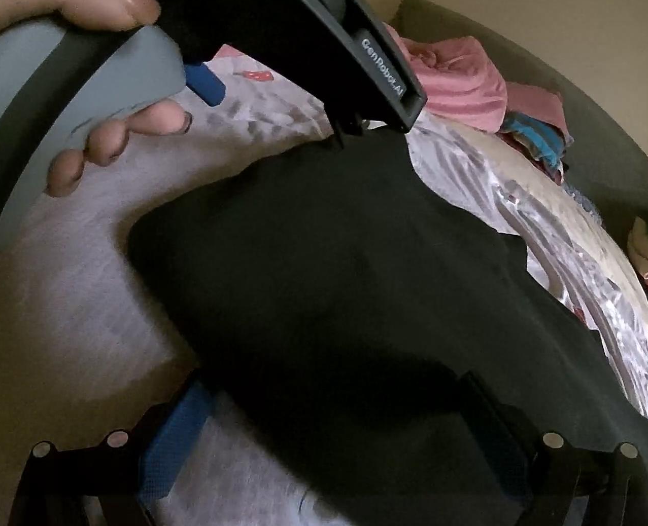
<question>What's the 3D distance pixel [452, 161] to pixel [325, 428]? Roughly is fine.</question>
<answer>40 centimetres.</answer>
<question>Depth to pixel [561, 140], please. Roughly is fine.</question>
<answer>115 centimetres.</answer>
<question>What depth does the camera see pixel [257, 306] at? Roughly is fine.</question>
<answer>11 centimetres.</answer>
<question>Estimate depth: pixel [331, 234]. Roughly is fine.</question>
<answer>14 centimetres.</answer>
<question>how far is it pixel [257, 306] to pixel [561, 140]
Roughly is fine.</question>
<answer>174 centimetres.</answer>
